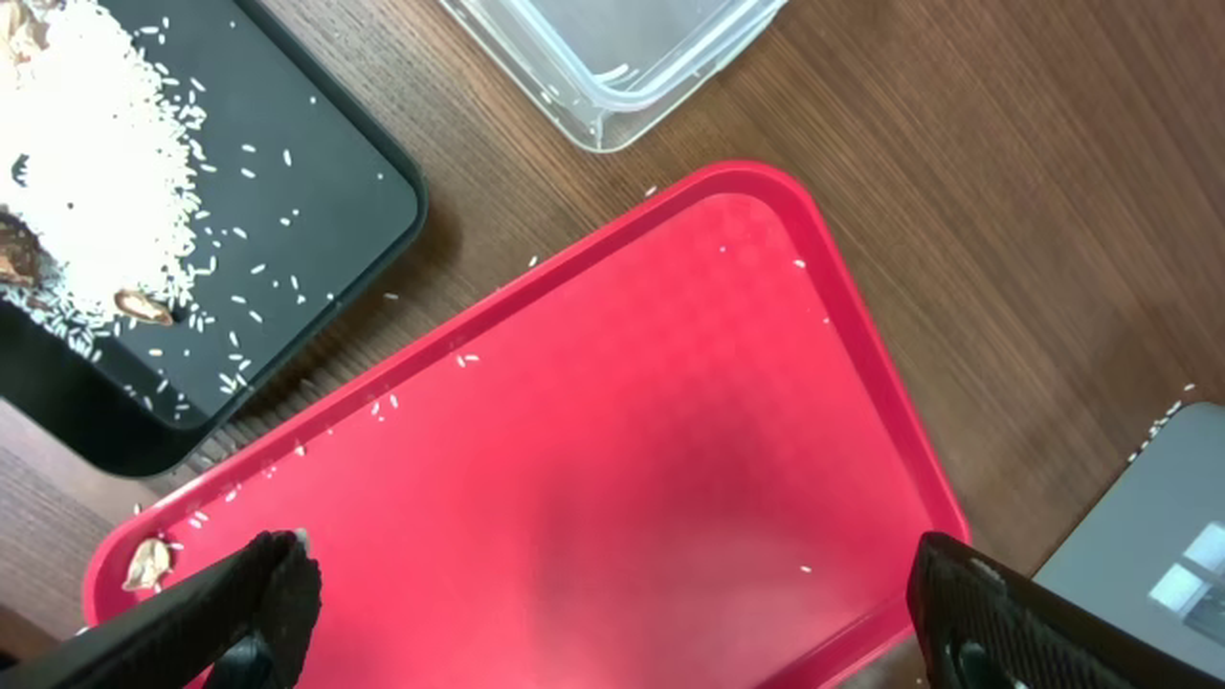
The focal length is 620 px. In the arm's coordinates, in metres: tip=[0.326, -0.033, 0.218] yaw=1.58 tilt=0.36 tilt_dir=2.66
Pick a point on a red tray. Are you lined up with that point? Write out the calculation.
Red tray: at (615, 494)
Going straight down, the gripper lands at: (535, 348)
Offset right in the image: about 0.043 m
Offset up in the image: about -0.081 m
Image right, in the arm's axes = (cos(yaw), sin(yaw)) = (cos(1.58), sin(1.58)) = (-0.009, 1.000)
Image up, in the arm's axes = (-sin(yaw), cos(yaw)) = (-1.000, -0.009)
Move = offset right * image right + offset up * image up = 0.043 * (-0.009, 1.000) + (-0.081) * (-1.000, -0.009) = (0.081, 0.044) m
New position = tip + move = (0.326, -0.033) + (0.081, 0.044) = (0.407, 0.011) m
Length of the move = sqrt(0.081^2 + 0.044^2) = 0.092 m
Lined up (within 0.02 m)? 0.092 >= 0.02, so no
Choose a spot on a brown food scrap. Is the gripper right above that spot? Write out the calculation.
Brown food scrap: at (134, 303)
Going straight down, the gripper lands at: (535, 348)
Offset right in the image: about -0.184 m
Offset up in the image: about 0.024 m
Image right, in the arm's axes = (cos(yaw), sin(yaw)) = (cos(1.58), sin(1.58)) = (-0.009, 1.000)
Image up, in the arm's axes = (-sin(yaw), cos(yaw)) = (-1.000, -0.009)
Move = offset right * image right + offset up * image up = -0.184 * (-0.009, 1.000) + 0.024 * (-1.000, -0.009) = (-0.022, -0.184) m
New position = tip + move = (0.326, -0.033) + (-0.022, -0.184) = (0.304, -0.217) m
Length of the move = sqrt((-0.022)^2 + (-0.184)^2) = 0.185 m
Lined up (within 0.02 m)? 0.185 >= 0.02, so no
